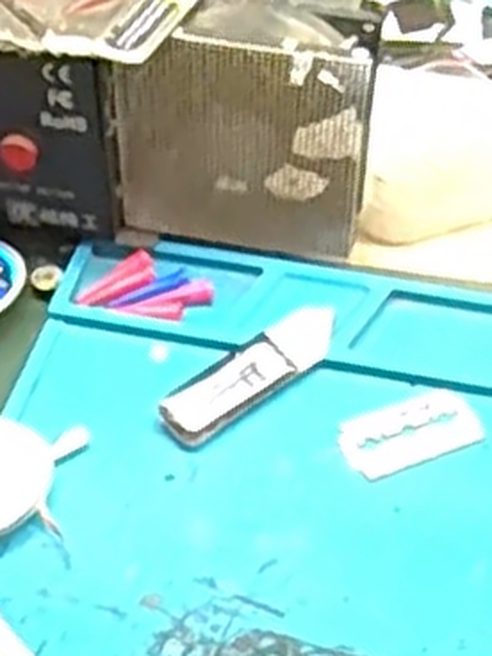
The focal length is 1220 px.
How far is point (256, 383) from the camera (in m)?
0.381
